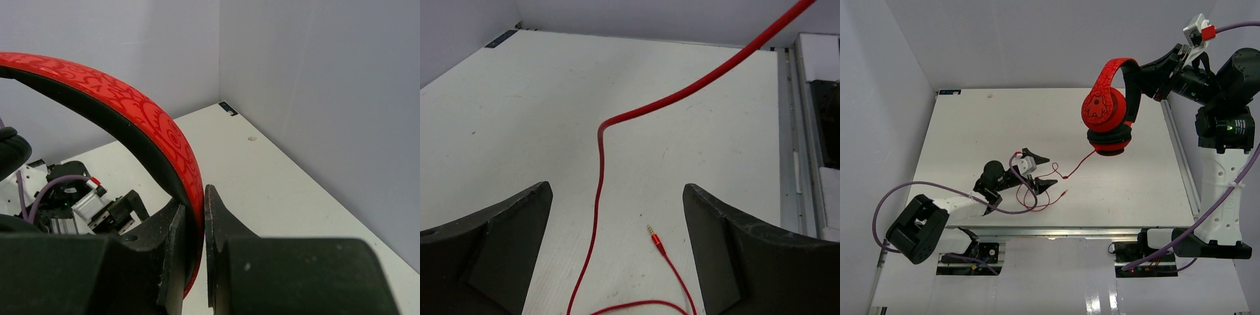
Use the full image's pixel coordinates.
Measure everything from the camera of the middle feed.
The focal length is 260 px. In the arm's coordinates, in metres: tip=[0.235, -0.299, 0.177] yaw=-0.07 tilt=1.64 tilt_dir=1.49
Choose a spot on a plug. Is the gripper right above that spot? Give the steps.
Plug: at (651, 231)
Spot straight below the gripper: (632, 282)
Gap right in the picture ≈ 0.023 m
Gap up in the picture ≈ 0.055 m
Picture right, in the arm's axes = (cos(yaw), sin(yaw)) = (cos(-0.07), sin(-0.07)) = (0.998, -0.070)
Picture up, in the arm's axes = (-sin(yaw), cos(yaw)) = (0.070, 0.998)
Move = gap right × picture right + gap up × picture up = 0.023 × (0.998, -0.070) + 0.055 × (0.070, 0.998) = (0.027, 0.053) m
Goal = tip + move = (0.235, -0.299) + (0.027, 0.053) = (0.262, -0.246) m
Length of the move = √(0.027² + 0.053²) = 0.059 m
Lined up (within 0.02 m)? 0.059 ≥ 0.02, so no
